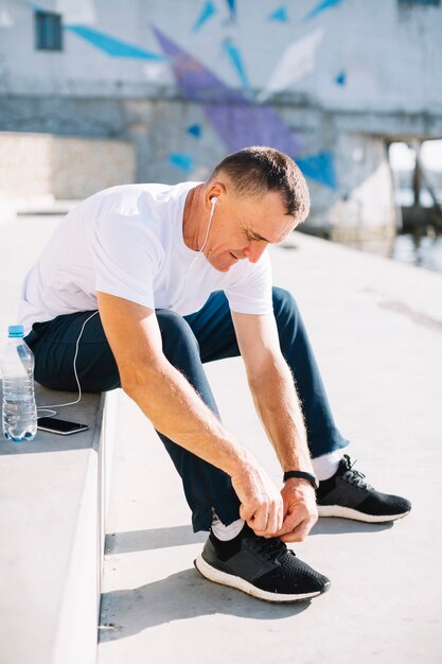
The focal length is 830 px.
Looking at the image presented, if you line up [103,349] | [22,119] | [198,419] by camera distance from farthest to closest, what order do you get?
[22,119], [103,349], [198,419]

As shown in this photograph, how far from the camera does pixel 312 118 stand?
24.3m

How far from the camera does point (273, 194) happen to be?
1898 mm

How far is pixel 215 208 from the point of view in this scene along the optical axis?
198cm

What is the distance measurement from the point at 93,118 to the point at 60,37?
233 centimetres

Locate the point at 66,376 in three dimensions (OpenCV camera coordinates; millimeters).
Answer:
(-410, 117, 2188)

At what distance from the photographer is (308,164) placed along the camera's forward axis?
24.6 m

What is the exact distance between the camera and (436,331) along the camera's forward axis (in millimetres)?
4586

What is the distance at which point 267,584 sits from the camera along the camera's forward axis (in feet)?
6.19

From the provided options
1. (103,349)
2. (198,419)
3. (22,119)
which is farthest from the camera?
(22,119)

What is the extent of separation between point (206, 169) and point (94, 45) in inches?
179

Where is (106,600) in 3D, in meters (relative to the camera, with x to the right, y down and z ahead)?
(-0.26, 0.61, 1.87)

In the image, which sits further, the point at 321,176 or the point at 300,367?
the point at 321,176

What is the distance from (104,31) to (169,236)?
22.4 m

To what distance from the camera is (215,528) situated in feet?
6.44

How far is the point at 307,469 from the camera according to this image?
1.98 metres

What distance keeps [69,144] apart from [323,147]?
26.3 ft

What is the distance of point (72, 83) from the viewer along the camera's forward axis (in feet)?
73.9

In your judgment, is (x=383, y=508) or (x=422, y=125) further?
(x=422, y=125)

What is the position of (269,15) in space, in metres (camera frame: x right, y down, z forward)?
(1.41, -9.16, 23.88)

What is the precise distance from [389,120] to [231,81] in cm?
525

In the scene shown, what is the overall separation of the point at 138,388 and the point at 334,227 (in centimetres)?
2383

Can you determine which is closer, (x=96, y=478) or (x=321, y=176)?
(x=96, y=478)
